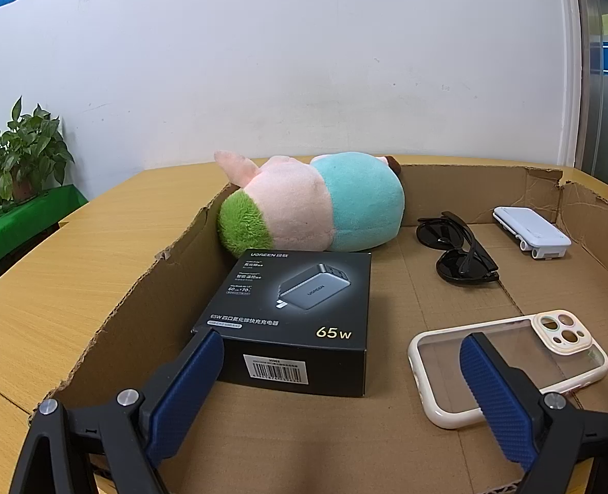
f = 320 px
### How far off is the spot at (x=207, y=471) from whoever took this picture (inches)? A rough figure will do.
Approximately 5 inches.

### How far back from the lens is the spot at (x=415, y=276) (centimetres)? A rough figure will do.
Approximately 26 centimetres.

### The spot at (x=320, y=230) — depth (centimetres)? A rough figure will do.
Approximately 25 centimetres.

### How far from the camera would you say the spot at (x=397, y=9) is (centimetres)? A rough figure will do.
Approximately 55 centimetres.

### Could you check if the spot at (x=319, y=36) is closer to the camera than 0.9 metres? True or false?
True.

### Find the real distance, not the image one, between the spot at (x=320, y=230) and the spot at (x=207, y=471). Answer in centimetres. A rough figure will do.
Approximately 19 centimetres.

